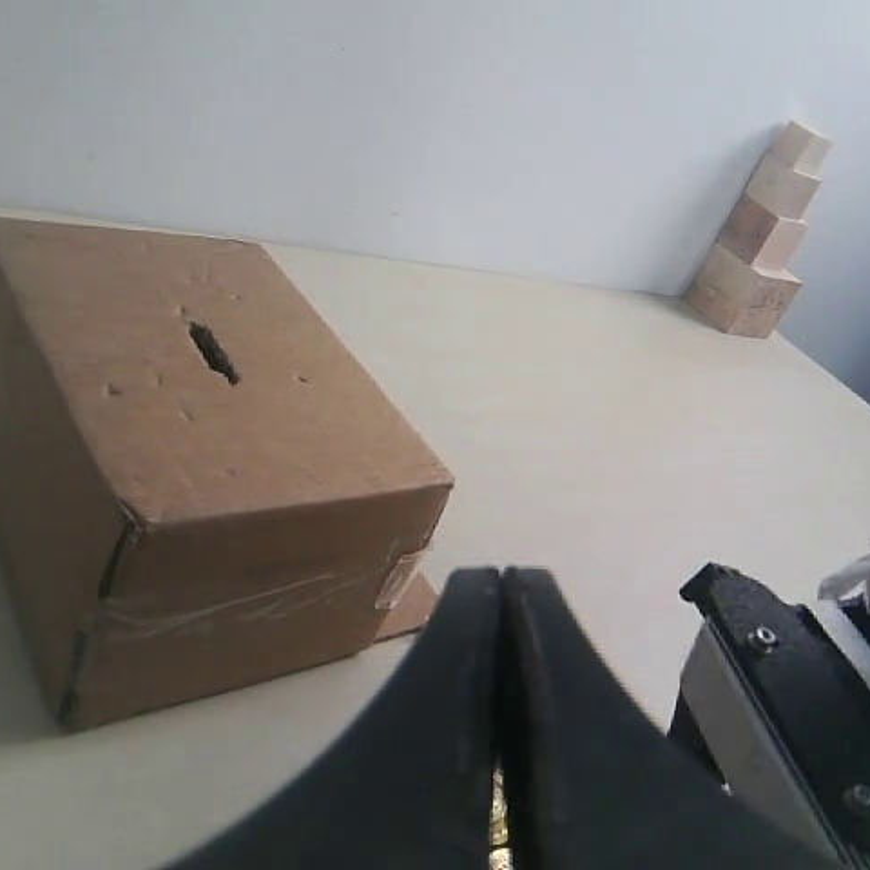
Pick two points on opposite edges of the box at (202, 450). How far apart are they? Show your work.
True span: about 21.5 cm
Edge pixels: (127, 229), (278, 675)
Span in the image = sqrt((278 - 127)^2 + (675 - 229)^2) = 471 px
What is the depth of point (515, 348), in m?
0.752
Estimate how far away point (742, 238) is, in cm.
101.4
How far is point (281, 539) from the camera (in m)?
0.315
